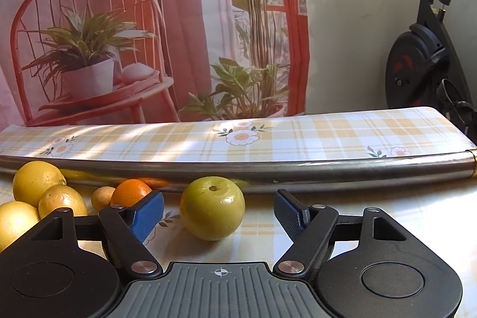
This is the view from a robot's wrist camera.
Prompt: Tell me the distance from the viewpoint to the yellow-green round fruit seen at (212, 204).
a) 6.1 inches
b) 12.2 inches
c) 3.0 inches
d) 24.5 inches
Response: a

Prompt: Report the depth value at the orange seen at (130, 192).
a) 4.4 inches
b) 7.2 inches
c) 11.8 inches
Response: b

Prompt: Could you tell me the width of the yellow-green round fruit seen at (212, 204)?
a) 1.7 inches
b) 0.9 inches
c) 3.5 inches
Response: a

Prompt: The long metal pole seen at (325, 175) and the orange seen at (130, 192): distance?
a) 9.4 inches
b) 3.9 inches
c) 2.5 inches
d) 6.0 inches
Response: d

